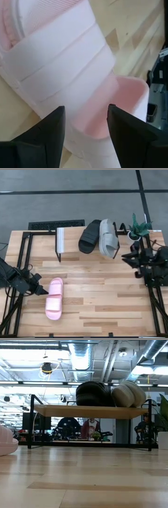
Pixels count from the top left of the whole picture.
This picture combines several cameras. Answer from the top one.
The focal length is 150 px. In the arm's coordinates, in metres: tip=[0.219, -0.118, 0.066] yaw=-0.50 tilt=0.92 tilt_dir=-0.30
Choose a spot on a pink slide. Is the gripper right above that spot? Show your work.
Pink slide: at (60, 60)
Where the gripper would land: (52, 103)
Gap right in the image ≈ 0.002 m
Gap up in the image ≈ 0.035 m
Image right, in the arm's axes = (cos(yaw), sin(yaw)) = (cos(-0.50), sin(-0.50)) = (0.878, -0.479)
Image up, in the arm's axes = (-sin(yaw), cos(yaw)) = (0.479, 0.878)
Move = gap right × image right + gap up × image up = 0.002 × (0.878, -0.479) + 0.035 × (0.479, 0.878) = (0.019, 0.030) m
Goal = tip + move = (0.219, -0.118) + (0.019, 0.030) = (0.238, -0.088) m
Distance to move = √(0.019² + 0.030²) = 0.036 m
Lined up (within 0.02 m)? 0.036 ≥ 0.02, so no
